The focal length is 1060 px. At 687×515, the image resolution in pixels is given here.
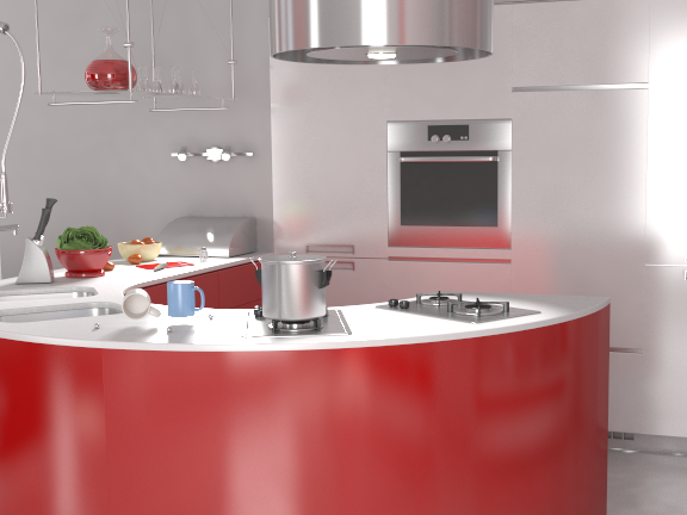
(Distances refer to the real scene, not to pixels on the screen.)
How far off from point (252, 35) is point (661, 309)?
2345mm

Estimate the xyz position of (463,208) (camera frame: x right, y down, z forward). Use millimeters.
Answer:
(560, -230, 4928)

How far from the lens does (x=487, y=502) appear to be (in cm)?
300

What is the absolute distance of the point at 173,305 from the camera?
3.11 m

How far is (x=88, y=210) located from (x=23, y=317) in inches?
87.6

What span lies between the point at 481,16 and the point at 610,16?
1926 mm

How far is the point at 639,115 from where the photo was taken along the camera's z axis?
15.1 ft

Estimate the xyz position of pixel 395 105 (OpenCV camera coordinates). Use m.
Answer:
(0.25, -0.72, 4.99)

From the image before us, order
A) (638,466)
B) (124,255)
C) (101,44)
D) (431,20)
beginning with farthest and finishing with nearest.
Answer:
(101,44) > (124,255) > (638,466) > (431,20)

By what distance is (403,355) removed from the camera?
2.84 m

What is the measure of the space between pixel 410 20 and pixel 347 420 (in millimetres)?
1065

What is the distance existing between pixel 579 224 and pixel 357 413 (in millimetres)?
2250

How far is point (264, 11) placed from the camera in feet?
17.0

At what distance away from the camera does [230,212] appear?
5356mm

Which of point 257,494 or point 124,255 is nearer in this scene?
point 257,494

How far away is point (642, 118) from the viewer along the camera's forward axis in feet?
15.1

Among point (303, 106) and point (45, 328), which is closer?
point (45, 328)

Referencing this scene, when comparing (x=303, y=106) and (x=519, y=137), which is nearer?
(x=519, y=137)

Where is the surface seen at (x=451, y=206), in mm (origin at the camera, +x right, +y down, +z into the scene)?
(507, -237, 4948)

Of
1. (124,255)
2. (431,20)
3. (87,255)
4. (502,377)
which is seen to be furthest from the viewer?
(124,255)

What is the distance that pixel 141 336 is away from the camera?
2909 millimetres

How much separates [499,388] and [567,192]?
77.4 inches

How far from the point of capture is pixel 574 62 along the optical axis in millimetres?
4679
